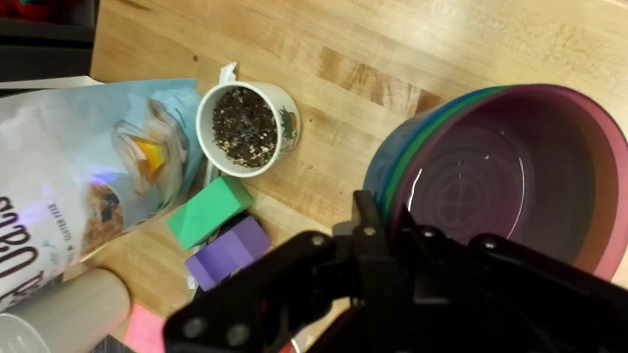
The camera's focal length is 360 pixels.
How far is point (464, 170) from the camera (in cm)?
19.6
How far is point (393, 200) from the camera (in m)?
0.141
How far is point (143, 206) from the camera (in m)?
0.295
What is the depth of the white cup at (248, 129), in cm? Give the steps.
Actual size ≈ 9.0 cm
Edge pixels: (196, 129), (300, 129)
Size in pixels = 300 - 196 = 104 px
Depth = focal length · actual size / size in pixels = 360 · 9.0 / 104 = 31.2 cm
